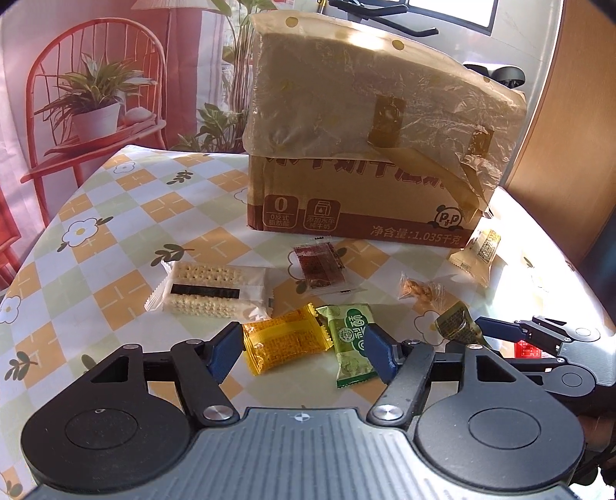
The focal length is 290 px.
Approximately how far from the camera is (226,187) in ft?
1.271

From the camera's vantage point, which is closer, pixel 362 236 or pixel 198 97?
pixel 362 236

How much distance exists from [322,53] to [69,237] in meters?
0.349

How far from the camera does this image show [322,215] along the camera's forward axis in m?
0.306

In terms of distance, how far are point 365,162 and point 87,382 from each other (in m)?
0.271

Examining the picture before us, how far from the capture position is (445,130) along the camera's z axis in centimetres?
23.5

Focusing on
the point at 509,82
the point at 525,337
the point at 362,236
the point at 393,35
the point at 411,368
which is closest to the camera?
the point at 411,368

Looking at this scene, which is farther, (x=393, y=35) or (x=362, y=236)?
(x=362, y=236)

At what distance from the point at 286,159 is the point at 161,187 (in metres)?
0.218

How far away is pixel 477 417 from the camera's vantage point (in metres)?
0.051

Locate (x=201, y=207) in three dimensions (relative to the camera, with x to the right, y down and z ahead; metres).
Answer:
(-0.128, -0.066, 0.343)

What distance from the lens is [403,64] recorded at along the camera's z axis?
18.9 centimetres

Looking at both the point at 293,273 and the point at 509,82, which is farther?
the point at 509,82

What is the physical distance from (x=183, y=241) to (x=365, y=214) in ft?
0.661

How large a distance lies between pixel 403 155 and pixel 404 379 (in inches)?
8.27

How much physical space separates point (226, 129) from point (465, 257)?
880 millimetres

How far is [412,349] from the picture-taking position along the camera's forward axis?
0.097m

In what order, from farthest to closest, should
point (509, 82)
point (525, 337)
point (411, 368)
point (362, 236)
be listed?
point (509, 82), point (362, 236), point (525, 337), point (411, 368)

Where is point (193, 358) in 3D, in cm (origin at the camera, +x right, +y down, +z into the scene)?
(-3.6, 3.2, 8.6)

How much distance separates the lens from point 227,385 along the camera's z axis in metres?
0.194

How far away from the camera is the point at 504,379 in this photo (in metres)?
0.069

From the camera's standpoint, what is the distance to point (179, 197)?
35.6cm

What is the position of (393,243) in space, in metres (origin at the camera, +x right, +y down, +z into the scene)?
(0.110, -0.020, 0.341)
